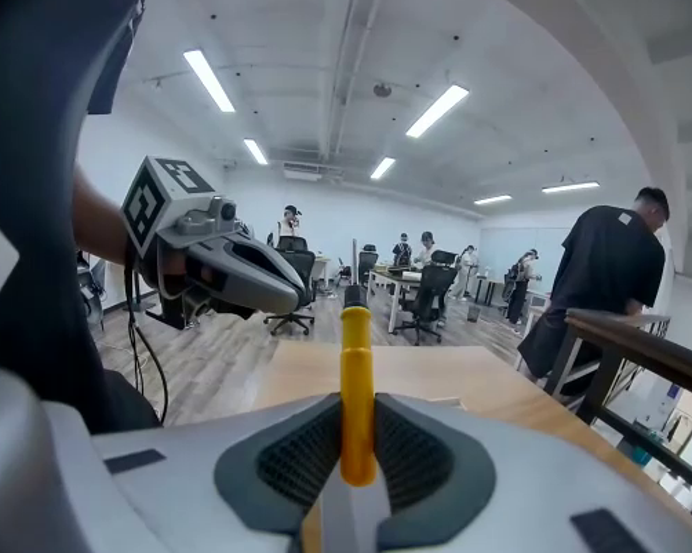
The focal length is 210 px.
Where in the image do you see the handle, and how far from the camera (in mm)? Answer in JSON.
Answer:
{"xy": [354, 389], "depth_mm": 101}

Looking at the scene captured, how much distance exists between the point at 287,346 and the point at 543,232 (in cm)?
590.9

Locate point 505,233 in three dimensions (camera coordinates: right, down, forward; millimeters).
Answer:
(4303, -1228, 4777)

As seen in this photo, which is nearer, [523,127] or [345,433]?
[345,433]

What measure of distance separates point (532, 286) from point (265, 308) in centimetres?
572.5

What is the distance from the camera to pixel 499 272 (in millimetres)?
4760

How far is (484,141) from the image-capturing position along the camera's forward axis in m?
3.166

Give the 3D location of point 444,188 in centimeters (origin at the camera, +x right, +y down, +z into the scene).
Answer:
(275.7, -253.8, 535.3)

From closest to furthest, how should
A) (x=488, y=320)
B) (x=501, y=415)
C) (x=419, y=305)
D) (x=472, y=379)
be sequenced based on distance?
(x=501, y=415) < (x=472, y=379) < (x=419, y=305) < (x=488, y=320)

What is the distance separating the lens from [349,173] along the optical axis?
16.770 ft

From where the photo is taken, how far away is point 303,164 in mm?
4695

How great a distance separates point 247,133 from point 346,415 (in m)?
5.101

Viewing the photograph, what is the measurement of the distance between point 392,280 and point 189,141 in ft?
15.545

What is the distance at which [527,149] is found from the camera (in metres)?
2.929

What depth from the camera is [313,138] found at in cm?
398.7

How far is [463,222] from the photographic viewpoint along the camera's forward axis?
5469 mm

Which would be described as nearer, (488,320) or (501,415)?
(501,415)

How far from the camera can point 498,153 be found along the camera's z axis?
340.7 cm
